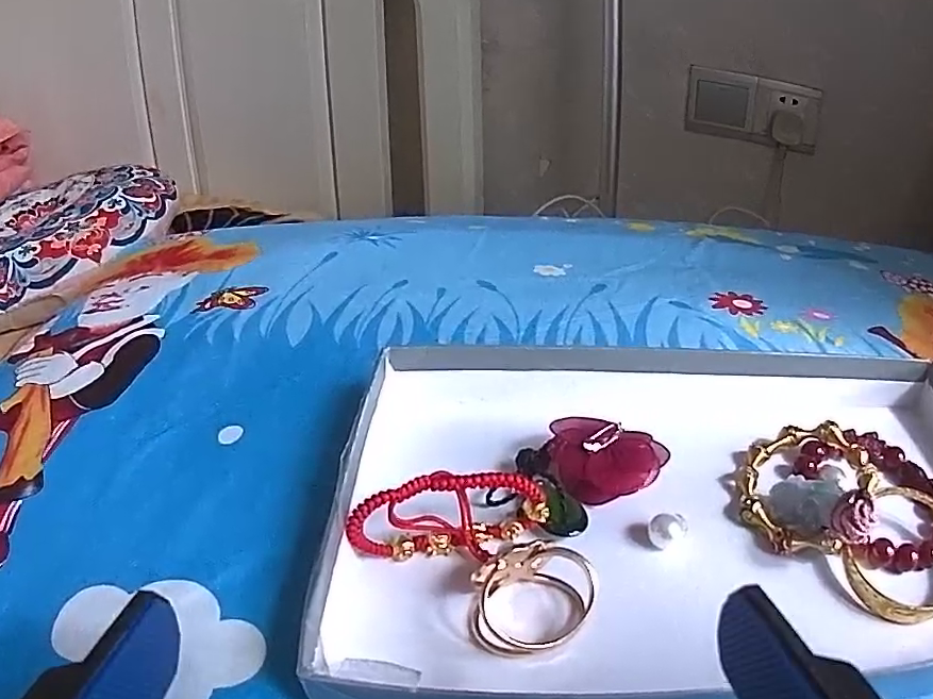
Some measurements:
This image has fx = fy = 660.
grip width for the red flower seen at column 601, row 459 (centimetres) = 4.5
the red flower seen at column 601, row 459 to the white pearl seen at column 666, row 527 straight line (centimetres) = 3.7
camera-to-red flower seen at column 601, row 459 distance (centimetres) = 24.9
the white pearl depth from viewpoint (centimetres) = 23.7
